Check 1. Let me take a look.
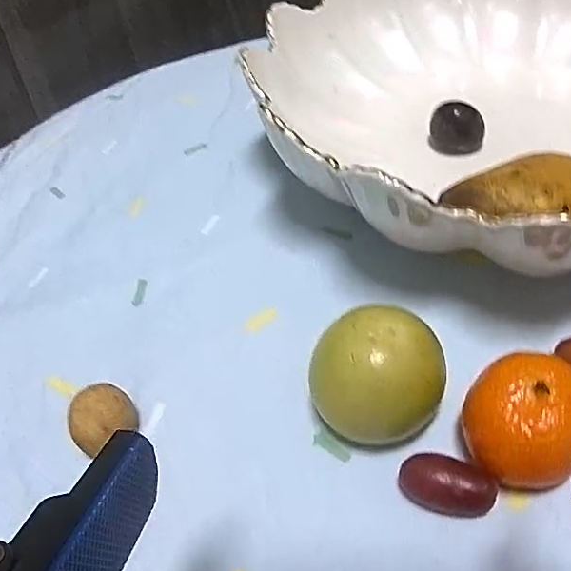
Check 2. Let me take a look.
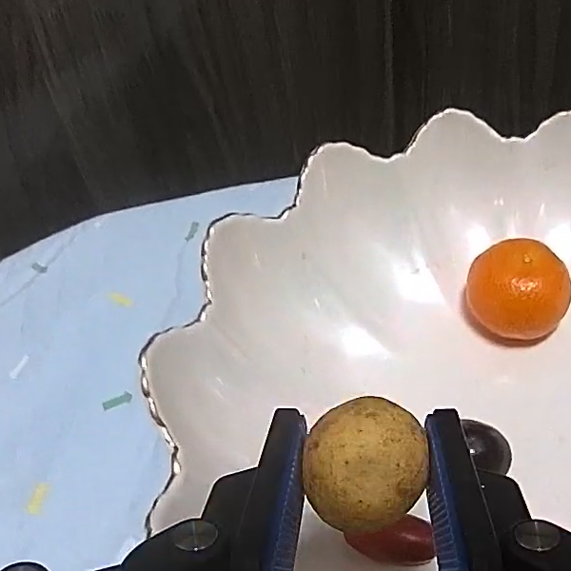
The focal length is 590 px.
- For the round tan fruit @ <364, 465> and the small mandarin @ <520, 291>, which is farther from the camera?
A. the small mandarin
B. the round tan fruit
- A
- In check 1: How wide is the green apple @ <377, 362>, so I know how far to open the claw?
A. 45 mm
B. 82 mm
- A
